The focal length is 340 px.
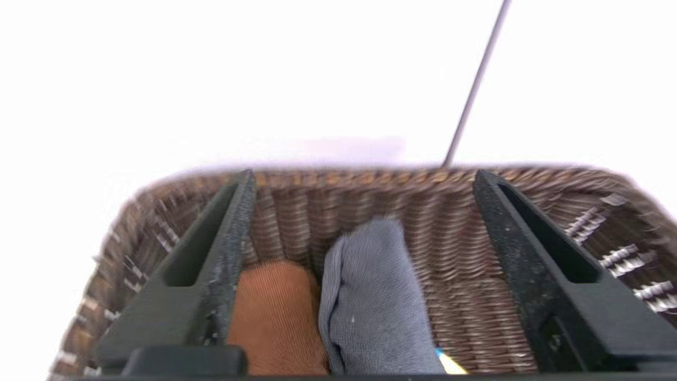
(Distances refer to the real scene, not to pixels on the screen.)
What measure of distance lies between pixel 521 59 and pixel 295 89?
10.5cm

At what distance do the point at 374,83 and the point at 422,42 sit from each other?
2.8 centimetres

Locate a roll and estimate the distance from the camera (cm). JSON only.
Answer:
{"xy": [275, 312], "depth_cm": 19.1}

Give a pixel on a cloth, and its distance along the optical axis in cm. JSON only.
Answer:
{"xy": [370, 301], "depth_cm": 18.1}

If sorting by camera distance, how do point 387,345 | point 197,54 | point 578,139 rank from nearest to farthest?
point 197,54 → point 387,345 → point 578,139

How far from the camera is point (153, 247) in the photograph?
18.6 centimetres

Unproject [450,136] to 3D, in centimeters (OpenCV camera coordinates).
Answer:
(6.5, -2.9, 19.1)

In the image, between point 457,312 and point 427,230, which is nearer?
point 427,230

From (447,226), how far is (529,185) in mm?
55

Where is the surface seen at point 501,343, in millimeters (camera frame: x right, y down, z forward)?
(116, 109, 237)

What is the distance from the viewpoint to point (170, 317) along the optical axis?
0.071 m

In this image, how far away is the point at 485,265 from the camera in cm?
26.3

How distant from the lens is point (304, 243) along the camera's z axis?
0.760 feet

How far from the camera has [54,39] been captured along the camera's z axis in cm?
14.0

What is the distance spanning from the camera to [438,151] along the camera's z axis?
19.9 centimetres

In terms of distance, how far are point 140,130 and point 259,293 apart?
0.111 m

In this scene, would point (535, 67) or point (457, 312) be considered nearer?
point (535, 67)

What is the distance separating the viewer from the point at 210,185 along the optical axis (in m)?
0.198

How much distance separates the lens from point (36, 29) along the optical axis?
13.6 centimetres
